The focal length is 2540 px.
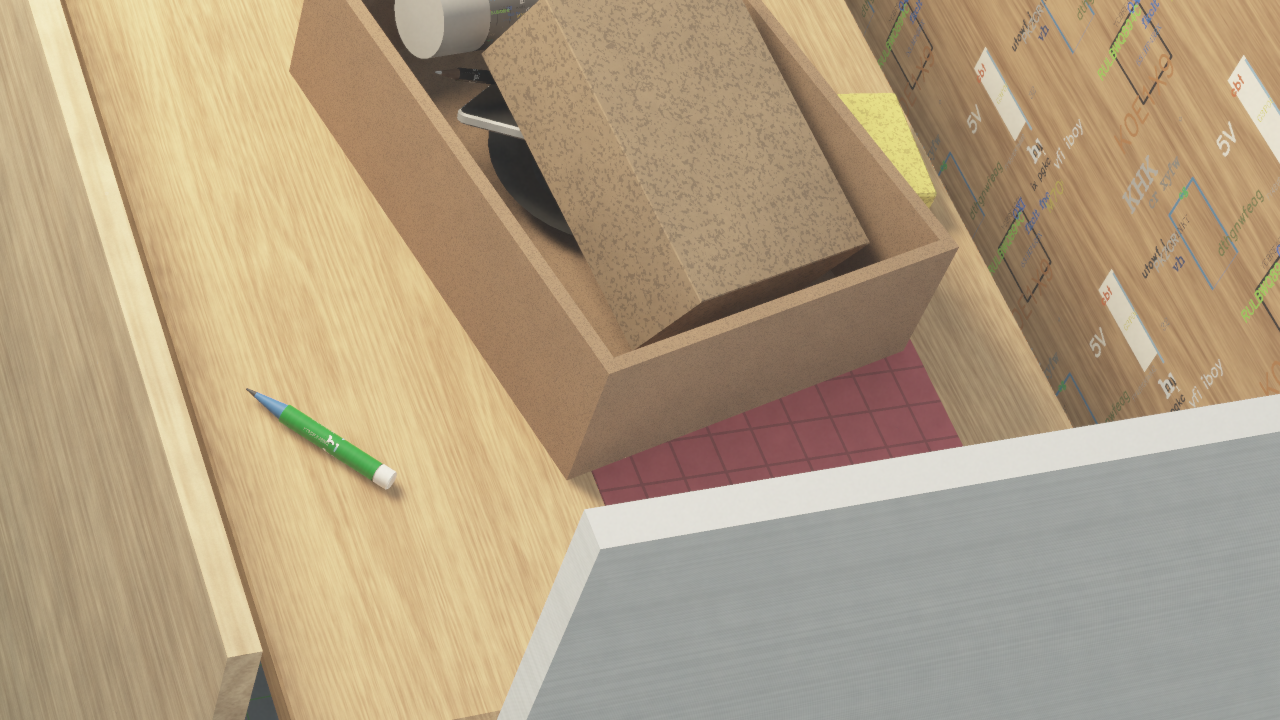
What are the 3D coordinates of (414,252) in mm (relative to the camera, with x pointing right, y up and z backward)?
(-160, 76, -1807)

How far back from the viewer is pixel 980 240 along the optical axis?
2.599 m

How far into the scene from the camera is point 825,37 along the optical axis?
2.063m

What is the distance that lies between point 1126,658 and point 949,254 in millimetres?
497

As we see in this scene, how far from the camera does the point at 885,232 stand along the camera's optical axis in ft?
6.005

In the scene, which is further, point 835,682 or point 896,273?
point 896,273

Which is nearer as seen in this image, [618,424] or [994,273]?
[618,424]

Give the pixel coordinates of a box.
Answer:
(673, 157)

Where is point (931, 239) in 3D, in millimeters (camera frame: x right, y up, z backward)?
(205, 85, -1789)

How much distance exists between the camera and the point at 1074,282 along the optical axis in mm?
2453

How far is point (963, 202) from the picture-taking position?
103.12 inches

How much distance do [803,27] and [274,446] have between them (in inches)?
24.74

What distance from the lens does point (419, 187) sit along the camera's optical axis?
5.811 ft

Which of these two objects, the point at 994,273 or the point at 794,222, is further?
the point at 994,273

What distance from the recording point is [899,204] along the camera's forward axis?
1807 millimetres

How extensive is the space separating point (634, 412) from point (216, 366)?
0.927ft

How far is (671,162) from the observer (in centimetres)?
173.6

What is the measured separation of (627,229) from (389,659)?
0.341m
